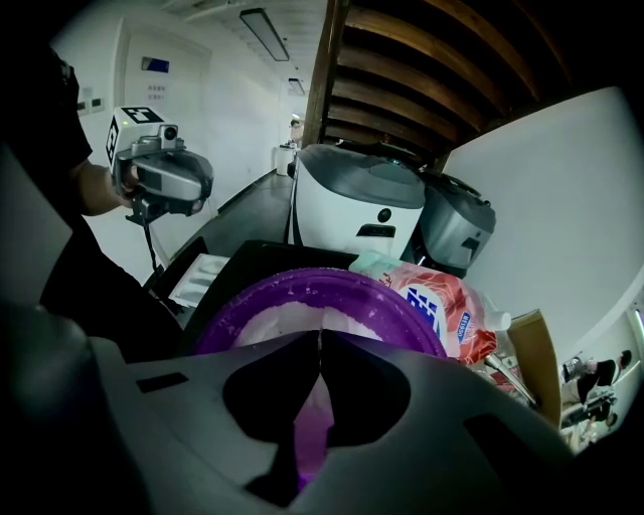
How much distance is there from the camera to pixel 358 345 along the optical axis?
0.248 feet

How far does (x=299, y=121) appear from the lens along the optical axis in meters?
3.433

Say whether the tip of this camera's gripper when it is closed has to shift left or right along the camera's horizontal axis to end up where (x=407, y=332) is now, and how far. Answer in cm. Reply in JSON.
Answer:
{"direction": "right", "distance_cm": 8.4}

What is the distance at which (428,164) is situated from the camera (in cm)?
138.8

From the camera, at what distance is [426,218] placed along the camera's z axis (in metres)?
0.777

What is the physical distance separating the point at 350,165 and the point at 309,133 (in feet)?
3.989

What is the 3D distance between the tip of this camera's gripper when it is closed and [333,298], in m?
0.047

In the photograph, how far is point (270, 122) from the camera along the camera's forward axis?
8.780 ft

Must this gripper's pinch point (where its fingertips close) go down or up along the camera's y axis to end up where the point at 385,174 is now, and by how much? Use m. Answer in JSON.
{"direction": "up", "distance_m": 0.303}

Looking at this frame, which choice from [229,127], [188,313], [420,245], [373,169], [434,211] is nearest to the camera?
[188,313]

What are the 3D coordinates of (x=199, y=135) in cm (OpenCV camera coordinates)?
(-137.8, -139.1, 117.0)

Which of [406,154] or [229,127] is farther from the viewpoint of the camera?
[229,127]

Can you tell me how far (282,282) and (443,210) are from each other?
92.3 centimetres

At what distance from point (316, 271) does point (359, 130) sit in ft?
5.833

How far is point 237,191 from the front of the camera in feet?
7.921

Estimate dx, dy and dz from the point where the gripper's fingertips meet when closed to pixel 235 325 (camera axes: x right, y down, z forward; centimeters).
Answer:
(-6.4, 0.5, 0.5)

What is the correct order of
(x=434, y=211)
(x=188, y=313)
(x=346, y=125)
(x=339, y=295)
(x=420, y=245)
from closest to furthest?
1. (x=339, y=295)
2. (x=188, y=313)
3. (x=434, y=211)
4. (x=420, y=245)
5. (x=346, y=125)

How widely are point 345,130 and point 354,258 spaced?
158.6 centimetres

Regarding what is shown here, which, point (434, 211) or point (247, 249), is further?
point (434, 211)

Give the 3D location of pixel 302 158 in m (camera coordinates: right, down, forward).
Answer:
(-0.072, -0.395, 0.545)

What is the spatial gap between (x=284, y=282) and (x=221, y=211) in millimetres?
2530

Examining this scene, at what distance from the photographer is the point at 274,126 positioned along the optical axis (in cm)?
292.9

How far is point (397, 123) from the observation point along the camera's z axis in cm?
103.5

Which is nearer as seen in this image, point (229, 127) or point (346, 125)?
point (346, 125)

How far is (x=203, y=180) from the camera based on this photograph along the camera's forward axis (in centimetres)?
12.2

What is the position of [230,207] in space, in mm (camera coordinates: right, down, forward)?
(-1438, -790, 2176)

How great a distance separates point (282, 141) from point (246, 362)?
5.025 meters
